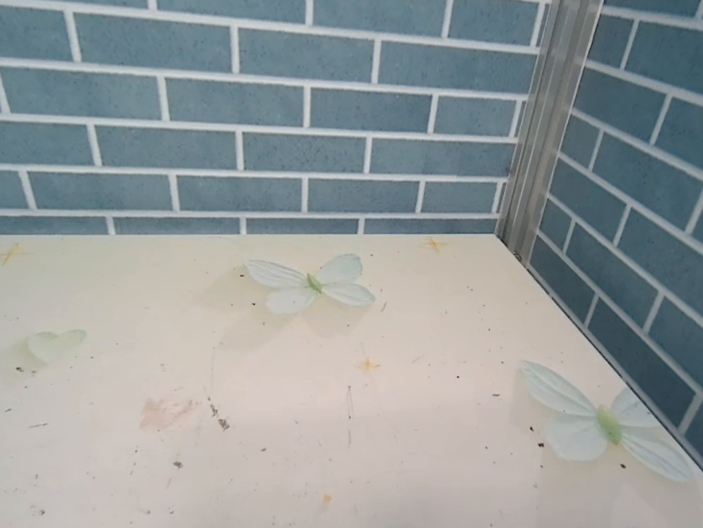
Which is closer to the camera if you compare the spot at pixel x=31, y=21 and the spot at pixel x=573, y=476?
Going with the spot at pixel x=573, y=476.
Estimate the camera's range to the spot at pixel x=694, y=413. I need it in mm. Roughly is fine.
338 mm or so.
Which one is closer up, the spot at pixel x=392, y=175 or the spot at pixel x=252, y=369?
The spot at pixel x=252, y=369 is in front.
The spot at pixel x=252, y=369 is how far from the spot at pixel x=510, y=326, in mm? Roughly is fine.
210 mm
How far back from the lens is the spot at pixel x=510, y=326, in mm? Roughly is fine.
Estimated at 388 mm.
